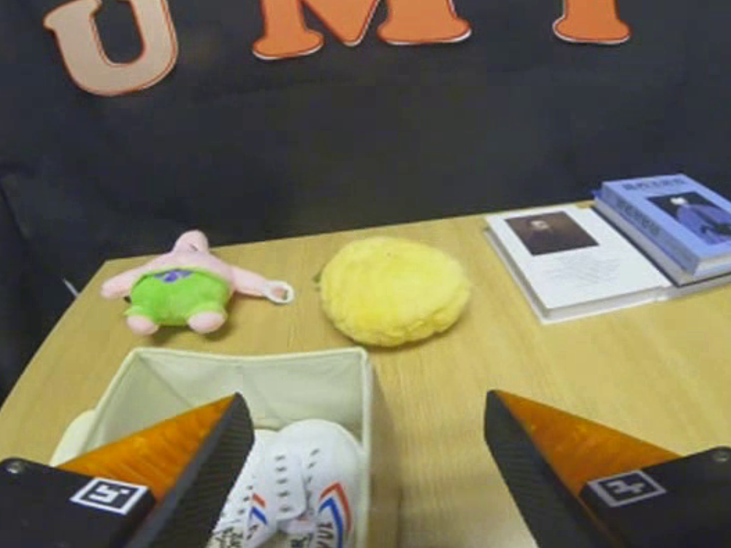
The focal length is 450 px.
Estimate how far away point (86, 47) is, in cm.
65.1
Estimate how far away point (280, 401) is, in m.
0.326
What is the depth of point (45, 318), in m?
0.917
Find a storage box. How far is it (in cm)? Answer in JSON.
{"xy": [314, 384], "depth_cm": 30.9}
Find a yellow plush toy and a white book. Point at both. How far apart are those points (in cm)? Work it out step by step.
Yellow plush toy: at (393, 283), depth ≈ 45.9 cm
White book: at (584, 274), depth ≈ 53.8 cm
Difference across the image ≈ 25.4 cm
Depth difference = 53.8 - 45.9 = 7.9 cm
Distance = √(difference across the image² + depth difference²) = √(25.4² + 7.9²) = 26.6 cm
